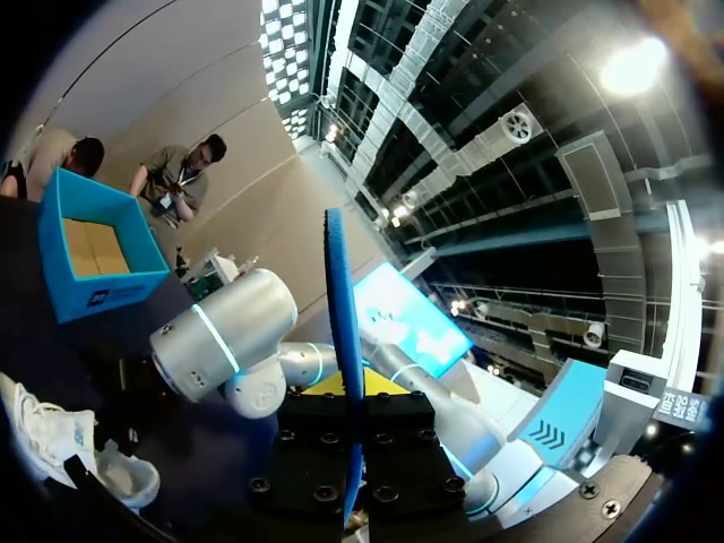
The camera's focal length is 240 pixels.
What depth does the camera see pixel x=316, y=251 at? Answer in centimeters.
It's about 231.0 centimeters away.
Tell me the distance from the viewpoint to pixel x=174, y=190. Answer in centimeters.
Approximately 110.4 centimeters.
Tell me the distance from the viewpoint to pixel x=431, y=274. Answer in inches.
The camera is 318.0 inches from pixel x=431, y=274.
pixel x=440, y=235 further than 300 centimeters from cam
Yep
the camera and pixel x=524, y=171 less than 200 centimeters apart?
Nope
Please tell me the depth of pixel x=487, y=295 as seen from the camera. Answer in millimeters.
Estimated at 6514 millimeters.
